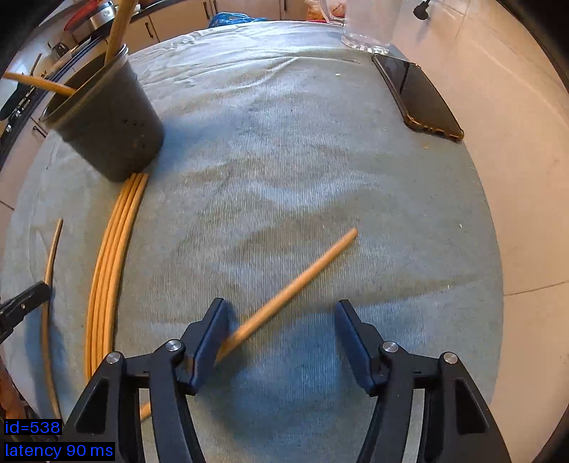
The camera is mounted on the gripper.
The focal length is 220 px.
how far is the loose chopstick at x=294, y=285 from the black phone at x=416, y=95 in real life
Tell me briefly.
24.6 cm or so.
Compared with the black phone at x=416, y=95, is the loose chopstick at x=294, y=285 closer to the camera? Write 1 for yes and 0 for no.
1
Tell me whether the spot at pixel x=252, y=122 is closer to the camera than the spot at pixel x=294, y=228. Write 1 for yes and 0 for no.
0
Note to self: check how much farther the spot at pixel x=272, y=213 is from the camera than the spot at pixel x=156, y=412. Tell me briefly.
My estimate is 9.8 cm.
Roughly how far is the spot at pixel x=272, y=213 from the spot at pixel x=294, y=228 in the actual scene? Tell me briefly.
It's about 1.7 cm.
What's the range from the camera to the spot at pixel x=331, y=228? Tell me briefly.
The camera is 13.6 cm from the spot at pixel x=331, y=228.
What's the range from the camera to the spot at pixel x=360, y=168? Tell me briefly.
About 14.8 cm.
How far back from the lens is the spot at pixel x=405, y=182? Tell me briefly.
Somewhere near 14.5 cm.
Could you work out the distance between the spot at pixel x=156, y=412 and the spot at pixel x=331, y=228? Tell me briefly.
That's roughly 13.0 cm.
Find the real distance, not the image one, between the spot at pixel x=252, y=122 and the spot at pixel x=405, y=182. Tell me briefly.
Roughly 13.4 cm in a straight line.
